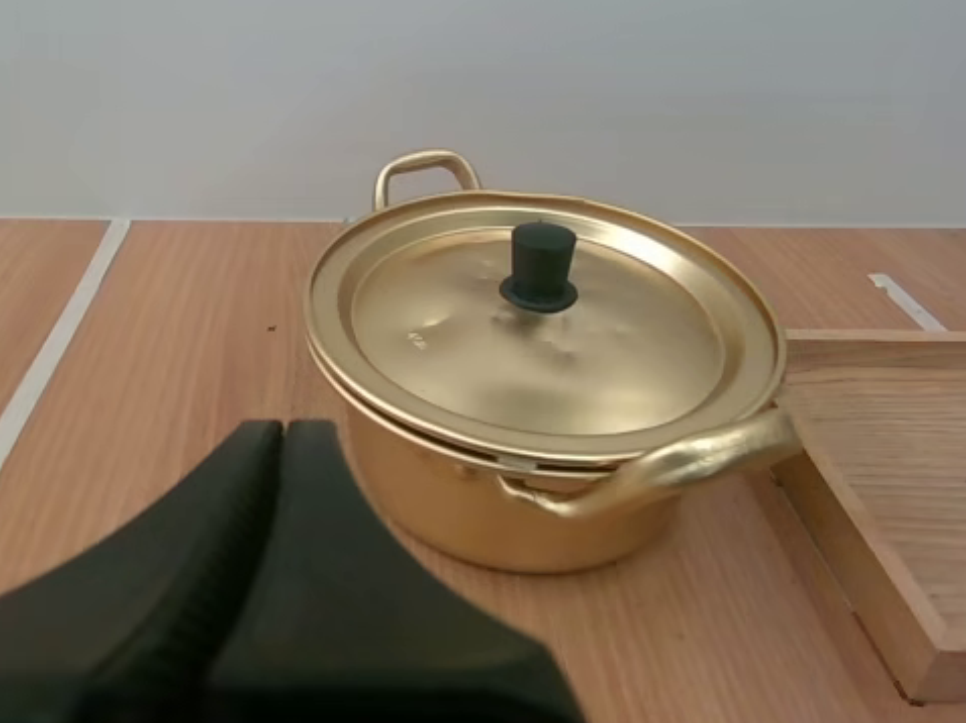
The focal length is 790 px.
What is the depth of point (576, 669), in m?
0.240
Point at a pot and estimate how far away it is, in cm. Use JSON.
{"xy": [520, 513], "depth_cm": 24.3}
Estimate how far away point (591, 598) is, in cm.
26.3
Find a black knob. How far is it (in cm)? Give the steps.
Location: (538, 267)
Endpoints: (538, 221), (538, 314)
Size in the image = 314 − 221 = 93 px
Real size ≈ 3.3 cm
Distance from the camera = focal length × real size ÷ size in the image = 790 × 3.3 ÷ 93 = 28.0 cm
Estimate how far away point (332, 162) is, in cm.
47.7
